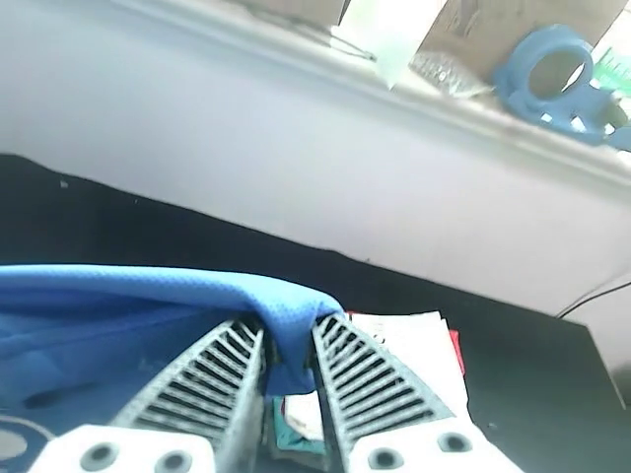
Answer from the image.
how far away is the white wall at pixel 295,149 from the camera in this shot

54.2 centimeters

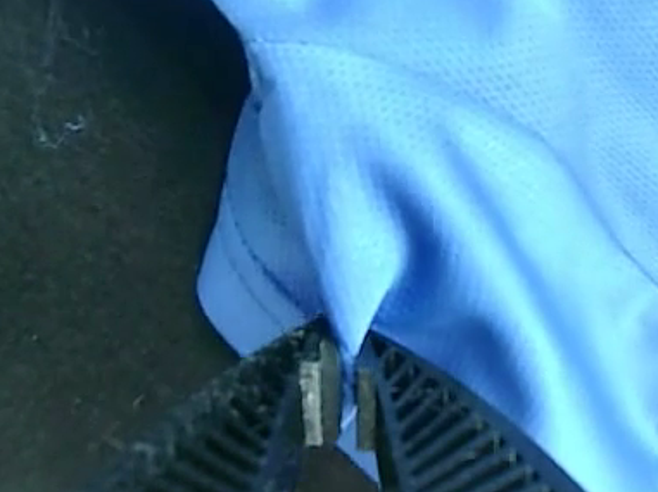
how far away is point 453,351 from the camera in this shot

14.6 centimeters

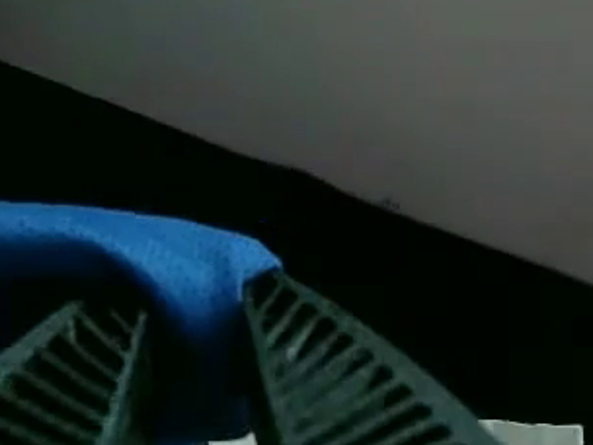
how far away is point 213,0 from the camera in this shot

41.0 centimeters

